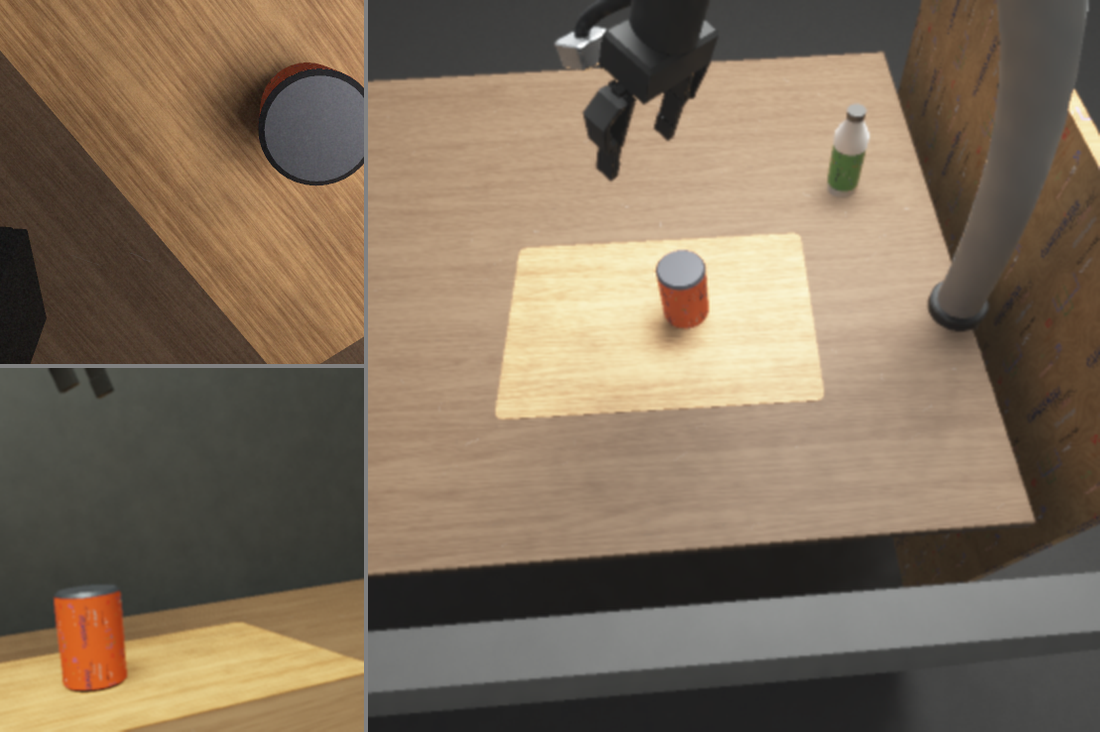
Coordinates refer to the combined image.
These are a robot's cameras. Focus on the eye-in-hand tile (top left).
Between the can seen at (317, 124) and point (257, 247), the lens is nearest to the can seen at (317, 124).
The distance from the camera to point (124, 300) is 0.487 meters.
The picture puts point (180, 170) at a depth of 0.443 meters.
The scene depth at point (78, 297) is 0.495 meters.
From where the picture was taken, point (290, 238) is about 0.443 meters away.
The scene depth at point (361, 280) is 0.442 meters.
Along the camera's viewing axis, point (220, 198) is 0.443 meters out.
